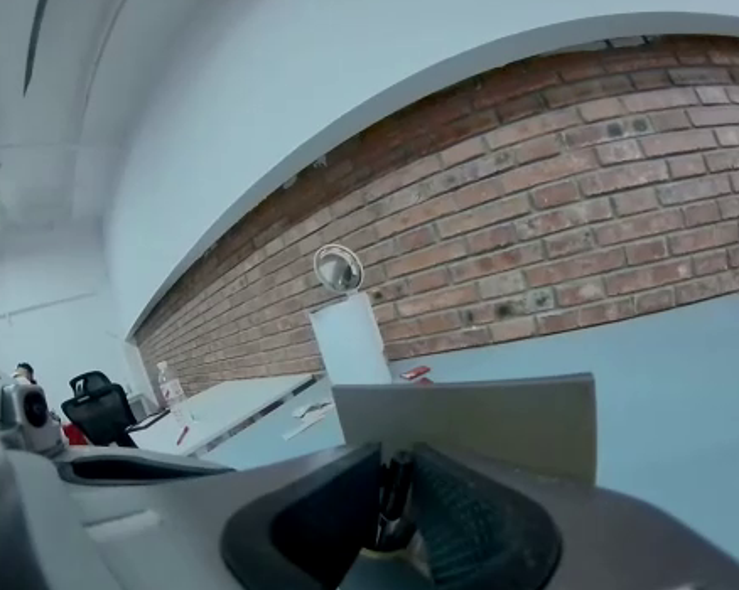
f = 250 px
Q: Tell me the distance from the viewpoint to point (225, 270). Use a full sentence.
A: From the viewpoint of this photo, point (225, 270) is 44.2 inches away.
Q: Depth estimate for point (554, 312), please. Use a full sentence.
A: In camera coordinates, point (554, 312) has a depth of 19.5 inches.
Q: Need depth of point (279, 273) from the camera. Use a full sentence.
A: The distance from the camera to point (279, 273) comes out to 36.6 inches.
